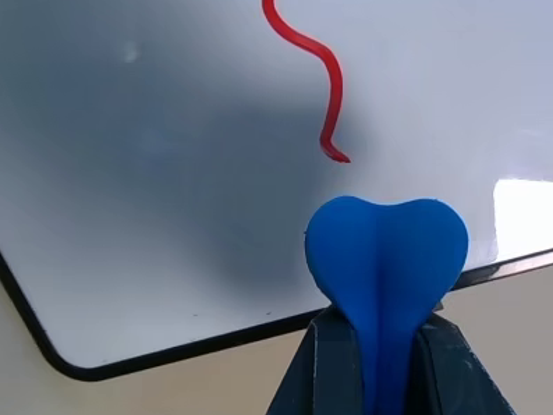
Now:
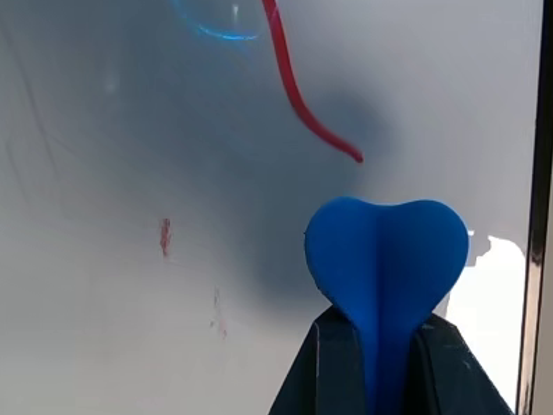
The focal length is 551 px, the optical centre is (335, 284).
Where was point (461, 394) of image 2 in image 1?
on the gripper
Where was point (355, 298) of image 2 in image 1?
on the gripper
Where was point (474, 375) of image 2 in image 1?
on the gripper
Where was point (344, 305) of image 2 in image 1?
on the gripper
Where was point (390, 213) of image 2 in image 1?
on the gripper
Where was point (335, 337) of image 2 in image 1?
on the gripper
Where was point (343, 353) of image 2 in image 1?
on the gripper
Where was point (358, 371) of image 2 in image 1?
on the gripper
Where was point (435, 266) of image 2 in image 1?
on the gripper
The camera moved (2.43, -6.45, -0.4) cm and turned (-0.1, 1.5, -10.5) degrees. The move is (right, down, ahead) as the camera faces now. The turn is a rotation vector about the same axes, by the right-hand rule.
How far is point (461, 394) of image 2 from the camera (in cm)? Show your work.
Match in image 1: it moves with the camera, so can't triangulate
Depth: about 8.8 cm
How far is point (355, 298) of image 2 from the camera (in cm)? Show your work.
Match in image 1: it moves with the camera, so can't triangulate
Depth: about 10.6 cm
